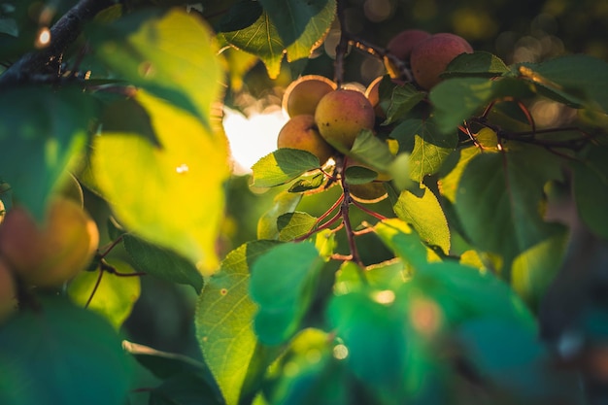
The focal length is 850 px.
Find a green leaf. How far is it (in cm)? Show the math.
Location: (168, 181)
Endpoints: (137, 95), (207, 272)
Apparent size = sqrt((207 - 137)^2 + (272 - 95)^2) = 190 px
Actual size ≈ 8.7 cm
Distance from the camera = focal length * actual size / apparent size = 850 * 8.7 / 190 = 38.9 cm
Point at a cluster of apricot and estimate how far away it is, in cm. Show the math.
Location: (327, 122)
Endpoints: (295, 81), (384, 194)
Apparent size = sqrt((384 - 295)^2 + (194 - 81)^2) = 144 px
Actual size ≈ 9.5 cm
Distance from the camera = focal length * actual size / apparent size = 850 * 9.5 / 144 = 56.1 cm
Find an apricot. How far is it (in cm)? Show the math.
Location: (344, 118)
Endpoints: (326, 141), (361, 93)
Apparent size = sqrt((361 - 326)^2 + (141 - 93)^2) = 59 px
Actual size ≈ 3.8 cm
Distance from the camera = focal length * actual size / apparent size = 850 * 3.8 / 59 = 54.7 cm
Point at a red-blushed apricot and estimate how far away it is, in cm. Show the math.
Location: (435, 57)
Endpoints: (414, 77), (459, 36)
Apparent size = sqrt((459 - 414)^2 + (77 - 36)^2) = 61 px
Actual size ≈ 4.1 cm
Distance from the camera = focal length * actual size / apparent size = 850 * 4.1 / 61 = 57.1 cm
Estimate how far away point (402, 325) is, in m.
0.377
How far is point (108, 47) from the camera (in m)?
0.394
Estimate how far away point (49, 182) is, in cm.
36.8
